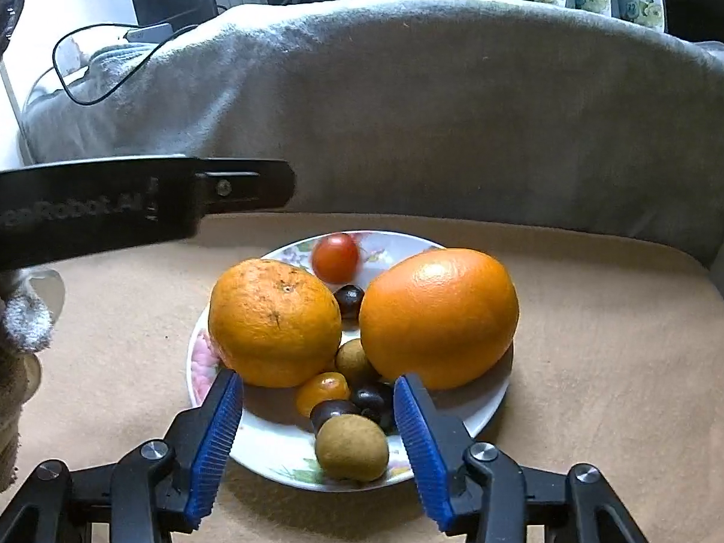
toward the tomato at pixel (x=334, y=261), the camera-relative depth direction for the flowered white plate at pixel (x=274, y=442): farther
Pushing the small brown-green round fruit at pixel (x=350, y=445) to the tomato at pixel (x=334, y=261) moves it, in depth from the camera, farther
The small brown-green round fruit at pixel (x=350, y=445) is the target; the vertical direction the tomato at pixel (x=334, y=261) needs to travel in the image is down.
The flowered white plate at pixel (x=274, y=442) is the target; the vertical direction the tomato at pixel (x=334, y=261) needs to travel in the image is down.
